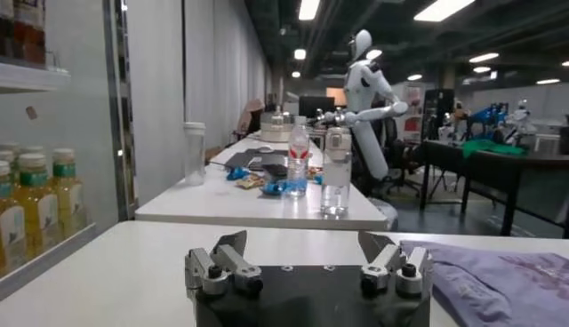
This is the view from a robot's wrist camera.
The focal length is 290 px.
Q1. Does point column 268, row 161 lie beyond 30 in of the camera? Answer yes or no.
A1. Yes

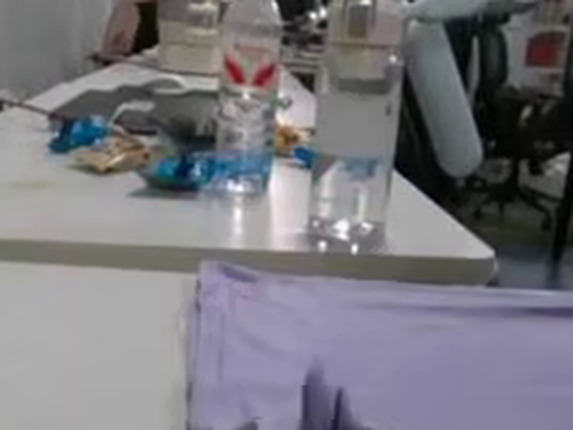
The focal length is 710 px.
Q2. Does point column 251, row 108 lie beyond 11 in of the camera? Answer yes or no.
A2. Yes

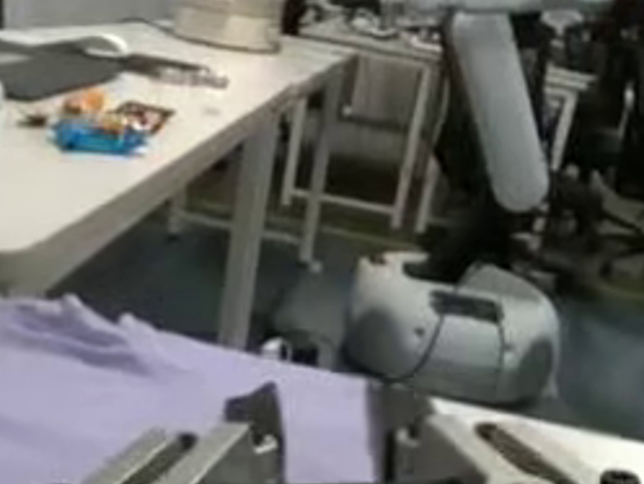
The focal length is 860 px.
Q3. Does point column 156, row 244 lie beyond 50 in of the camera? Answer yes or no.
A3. Yes

